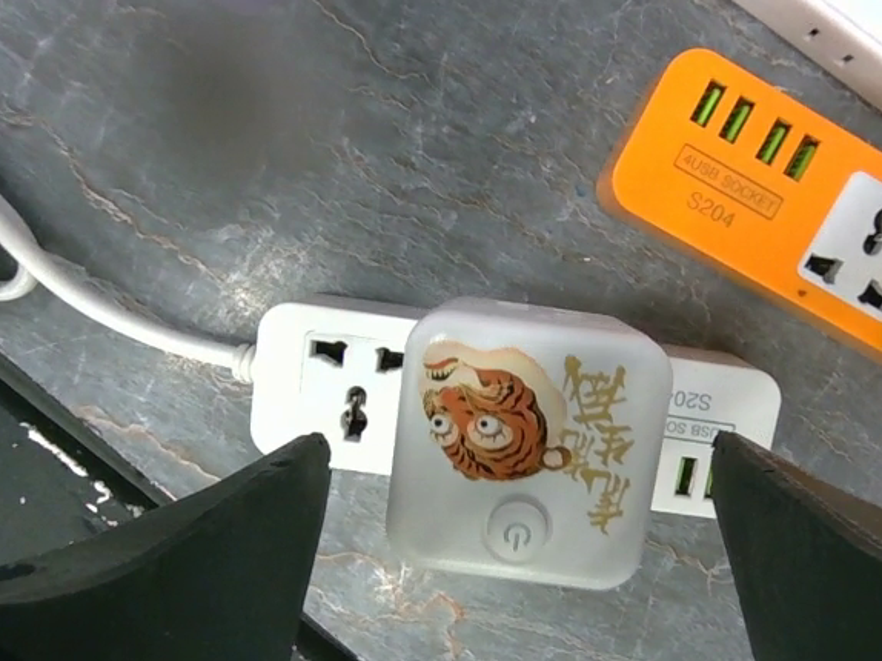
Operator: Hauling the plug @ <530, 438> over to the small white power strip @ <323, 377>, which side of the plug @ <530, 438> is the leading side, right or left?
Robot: Left
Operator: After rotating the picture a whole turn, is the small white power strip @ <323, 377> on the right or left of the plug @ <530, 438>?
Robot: Left
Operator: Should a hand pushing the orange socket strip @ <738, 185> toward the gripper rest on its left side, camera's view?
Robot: No
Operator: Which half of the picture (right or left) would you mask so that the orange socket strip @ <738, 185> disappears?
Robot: Right
